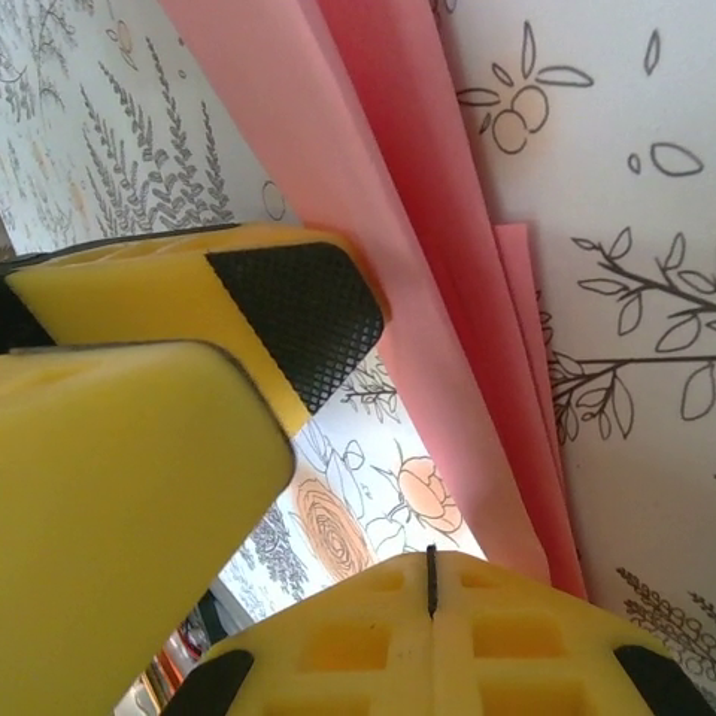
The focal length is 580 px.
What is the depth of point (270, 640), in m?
0.064
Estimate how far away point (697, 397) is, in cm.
6.1
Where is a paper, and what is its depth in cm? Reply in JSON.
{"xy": [266, 52], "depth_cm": 8.1}
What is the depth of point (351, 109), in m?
0.073
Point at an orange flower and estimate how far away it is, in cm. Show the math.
Location: (422, 485)
Edges: (408, 459), (447, 533)
Span in pixels = √((447 - 408)² + (533 - 459)²) = 84 px
Real span ≈ 1.6 cm
Distance = focal length × real span / span in pixels = 580 × 1.6 / 84 = 11.0 cm
